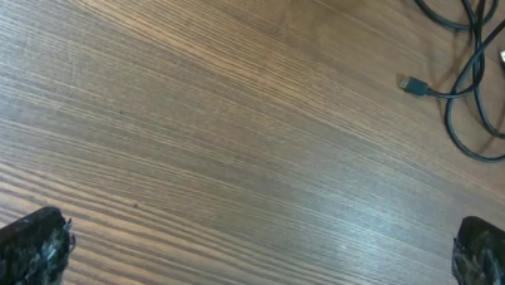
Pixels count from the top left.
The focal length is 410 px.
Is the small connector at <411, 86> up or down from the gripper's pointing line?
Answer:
down
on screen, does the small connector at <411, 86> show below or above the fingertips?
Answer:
above
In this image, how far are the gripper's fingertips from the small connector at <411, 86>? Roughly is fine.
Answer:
0.36 meters
